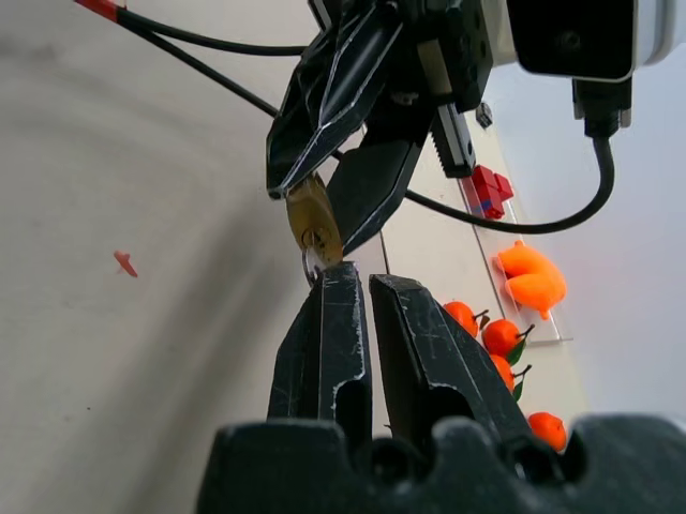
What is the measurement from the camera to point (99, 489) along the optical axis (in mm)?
172

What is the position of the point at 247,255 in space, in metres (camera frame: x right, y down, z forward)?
(-0.061, 0.000, 0.274)

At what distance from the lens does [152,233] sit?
23.5cm

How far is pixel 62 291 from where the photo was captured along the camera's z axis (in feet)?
0.63

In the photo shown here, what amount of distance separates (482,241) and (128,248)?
1.411 feet

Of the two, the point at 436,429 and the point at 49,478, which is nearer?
the point at 436,429

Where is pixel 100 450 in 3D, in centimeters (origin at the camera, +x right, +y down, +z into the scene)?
(-10.3, 8.4, 17.8)

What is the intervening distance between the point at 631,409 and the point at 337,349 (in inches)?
23.39

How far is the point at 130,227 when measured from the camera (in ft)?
0.75

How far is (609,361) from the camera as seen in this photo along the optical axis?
53.6cm

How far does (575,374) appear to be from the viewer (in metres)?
0.55

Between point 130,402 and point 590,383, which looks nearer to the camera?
point 130,402

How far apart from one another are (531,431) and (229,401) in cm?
19.6

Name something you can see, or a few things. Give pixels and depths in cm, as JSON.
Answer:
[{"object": "small silvery key", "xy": [313, 261], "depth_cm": 12.0}]

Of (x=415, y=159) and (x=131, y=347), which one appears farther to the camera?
(x=131, y=347)

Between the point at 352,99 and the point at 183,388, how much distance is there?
0.17 metres

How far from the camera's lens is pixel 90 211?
0.22 meters

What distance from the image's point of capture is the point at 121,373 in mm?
196
